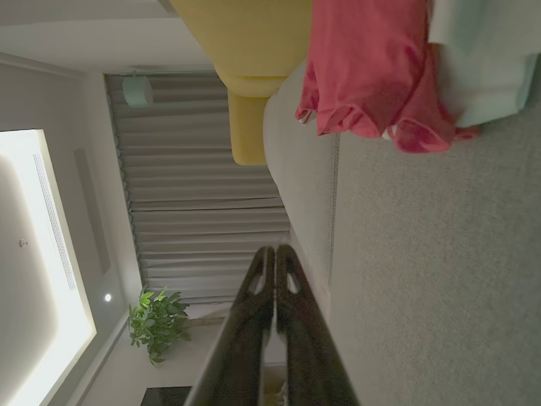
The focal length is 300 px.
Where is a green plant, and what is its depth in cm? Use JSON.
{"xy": [157, 316], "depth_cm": 331.4}
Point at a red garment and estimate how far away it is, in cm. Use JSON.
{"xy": [369, 87], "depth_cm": 14.5}
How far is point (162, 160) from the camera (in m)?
3.580
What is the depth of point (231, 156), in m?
3.616
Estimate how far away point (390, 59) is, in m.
0.142
